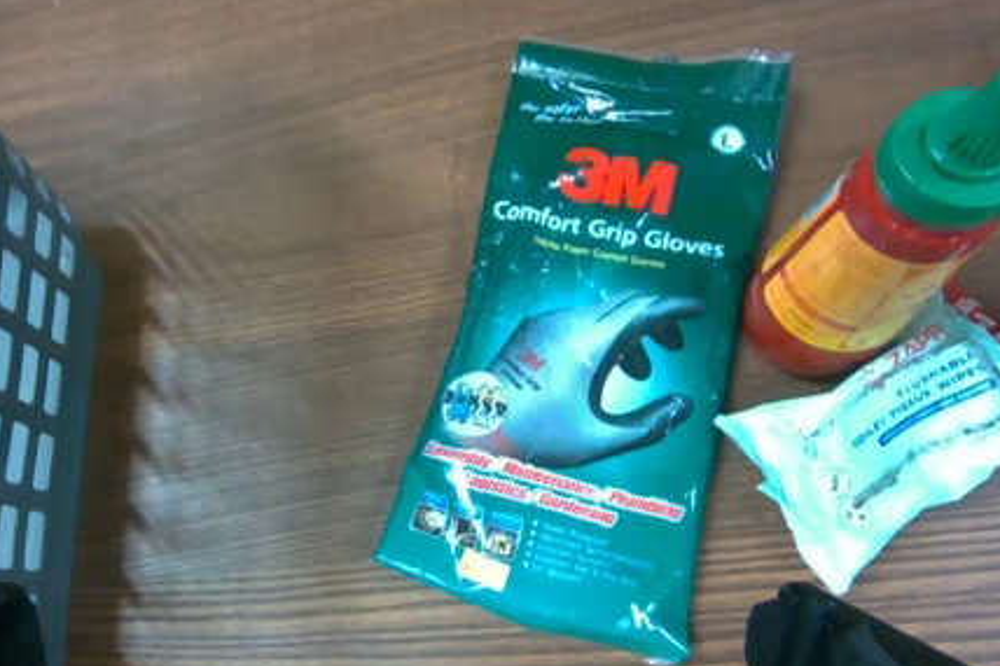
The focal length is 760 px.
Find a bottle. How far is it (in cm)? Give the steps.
Position in the image: (912, 209)
Edges: (858, 162), (961, 263)
Apparent size = √((961 - 858)² + (263 - 162)²) = 144 px
True size ≈ 4.5 cm
Distance from the camera = focal length × true size / apparent size = 760 × 4.5 / 144 = 23.8 cm
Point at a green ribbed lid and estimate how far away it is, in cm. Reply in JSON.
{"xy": [959, 162], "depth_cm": 21.2}
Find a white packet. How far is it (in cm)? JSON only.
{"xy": [870, 449], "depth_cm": 30.5}
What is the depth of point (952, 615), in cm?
31.2
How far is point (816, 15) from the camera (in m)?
0.406
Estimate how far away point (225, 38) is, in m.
0.477
